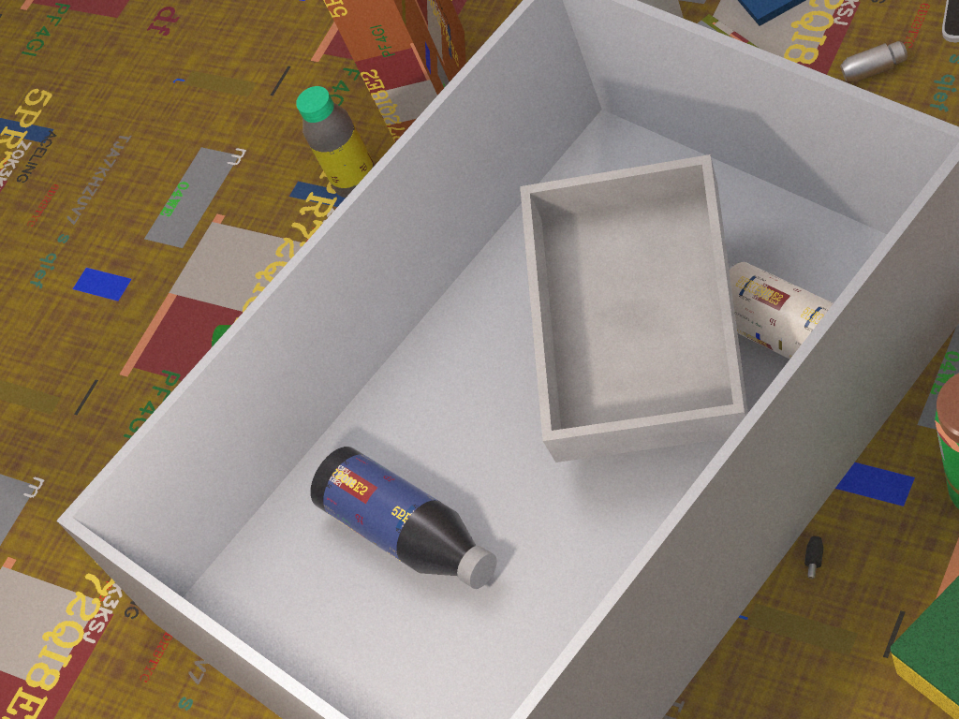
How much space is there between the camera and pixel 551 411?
1.452 m

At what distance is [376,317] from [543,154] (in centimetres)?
21.6

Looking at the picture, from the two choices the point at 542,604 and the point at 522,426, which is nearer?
the point at 542,604

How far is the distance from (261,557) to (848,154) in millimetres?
561

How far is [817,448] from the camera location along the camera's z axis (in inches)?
54.61

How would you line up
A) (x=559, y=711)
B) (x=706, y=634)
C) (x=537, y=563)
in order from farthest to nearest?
(x=537, y=563)
(x=706, y=634)
(x=559, y=711)

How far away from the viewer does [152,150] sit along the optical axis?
1.853 metres

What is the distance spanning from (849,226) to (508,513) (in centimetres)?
36.4

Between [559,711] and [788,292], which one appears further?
[788,292]

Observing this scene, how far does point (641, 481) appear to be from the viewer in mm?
1490

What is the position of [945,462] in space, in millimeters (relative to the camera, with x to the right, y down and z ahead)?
(327, 72, 1356)

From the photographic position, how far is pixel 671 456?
1495 mm

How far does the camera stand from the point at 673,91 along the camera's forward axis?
1599mm

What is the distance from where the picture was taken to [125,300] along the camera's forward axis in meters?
1.755

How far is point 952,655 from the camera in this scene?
4.267ft

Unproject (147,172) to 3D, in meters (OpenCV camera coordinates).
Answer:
(-0.315, -0.178, 1.838)

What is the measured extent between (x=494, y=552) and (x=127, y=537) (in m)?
0.280
